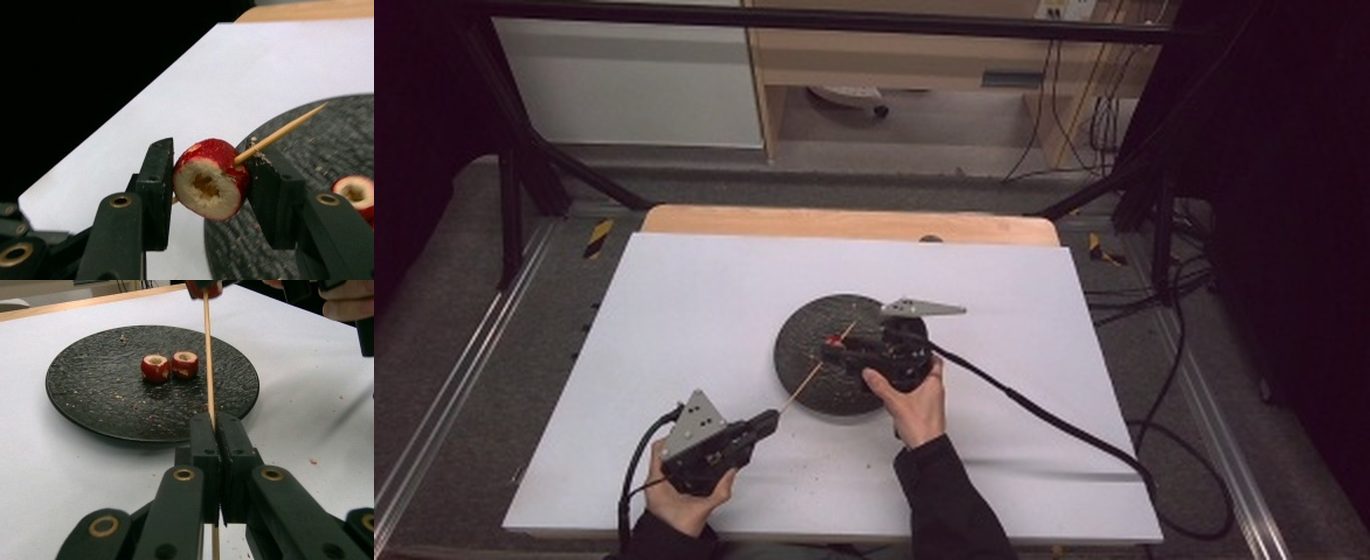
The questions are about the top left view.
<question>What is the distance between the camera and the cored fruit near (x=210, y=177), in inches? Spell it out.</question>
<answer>Four inches</answer>
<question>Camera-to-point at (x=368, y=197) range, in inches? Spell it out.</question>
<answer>Six inches</answer>
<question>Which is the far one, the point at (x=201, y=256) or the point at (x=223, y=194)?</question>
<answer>The point at (x=201, y=256)</answer>
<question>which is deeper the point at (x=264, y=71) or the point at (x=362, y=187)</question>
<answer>The point at (x=264, y=71)</answer>
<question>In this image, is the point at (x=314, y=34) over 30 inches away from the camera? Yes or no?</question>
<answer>No</answer>
